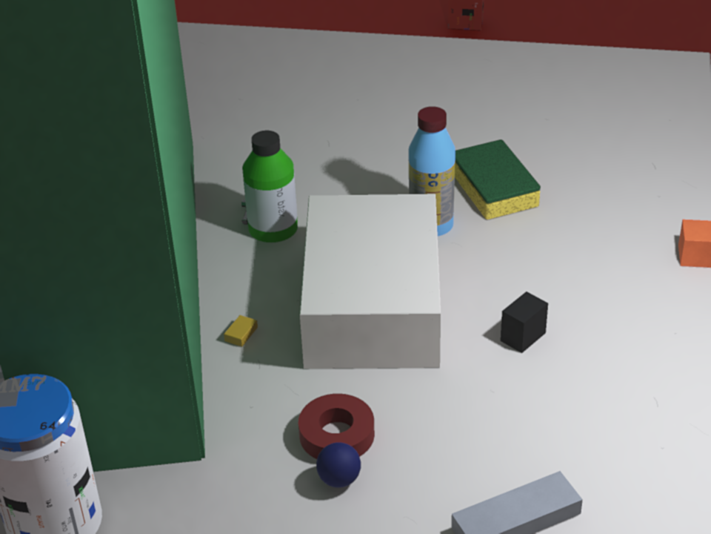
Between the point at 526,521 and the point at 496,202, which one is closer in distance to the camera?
the point at 526,521

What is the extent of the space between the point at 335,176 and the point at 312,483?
466mm

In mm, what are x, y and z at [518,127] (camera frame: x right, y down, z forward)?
(198, -169, 1626)

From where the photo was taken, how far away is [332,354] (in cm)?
130.1

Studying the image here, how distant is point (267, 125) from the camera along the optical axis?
5.397 feet

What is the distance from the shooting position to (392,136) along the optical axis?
161.8cm

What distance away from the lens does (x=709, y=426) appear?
4.071 feet

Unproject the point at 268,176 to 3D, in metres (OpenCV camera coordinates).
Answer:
(-0.092, -0.095, 1.415)

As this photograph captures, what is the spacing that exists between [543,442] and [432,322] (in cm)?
15.2

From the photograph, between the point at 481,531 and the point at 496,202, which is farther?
the point at 496,202

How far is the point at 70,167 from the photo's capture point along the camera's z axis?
1.008 m

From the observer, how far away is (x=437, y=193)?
1.431 metres

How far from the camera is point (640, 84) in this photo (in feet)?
5.547

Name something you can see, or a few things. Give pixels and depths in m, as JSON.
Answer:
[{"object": "block", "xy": [241, 331], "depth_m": 1.344}, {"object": "sponge", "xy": [495, 179], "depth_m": 1.497}]

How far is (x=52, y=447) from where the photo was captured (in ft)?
3.502

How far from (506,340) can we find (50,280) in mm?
473

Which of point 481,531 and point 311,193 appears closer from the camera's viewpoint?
point 481,531

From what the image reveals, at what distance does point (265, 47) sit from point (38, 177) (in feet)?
2.689
